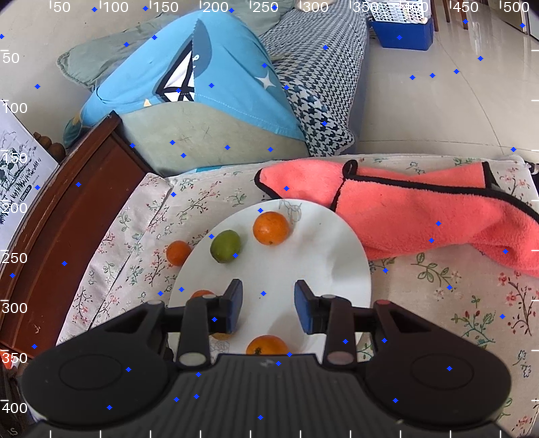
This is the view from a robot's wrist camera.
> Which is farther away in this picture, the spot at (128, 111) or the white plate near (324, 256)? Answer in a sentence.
It would be the spot at (128, 111).
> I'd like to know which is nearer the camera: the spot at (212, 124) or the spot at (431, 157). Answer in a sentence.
The spot at (431, 157) is in front.
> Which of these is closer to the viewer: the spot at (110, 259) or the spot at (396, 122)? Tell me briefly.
The spot at (110, 259), it seems.
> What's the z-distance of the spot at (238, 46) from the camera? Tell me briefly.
Around 23.2 cm.
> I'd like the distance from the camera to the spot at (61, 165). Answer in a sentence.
Its depth is about 33.0 cm.
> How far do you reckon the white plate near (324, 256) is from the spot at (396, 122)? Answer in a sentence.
I'd say 79.0 cm.
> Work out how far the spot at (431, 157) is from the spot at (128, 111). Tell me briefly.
Around 45.7 cm, point to point.
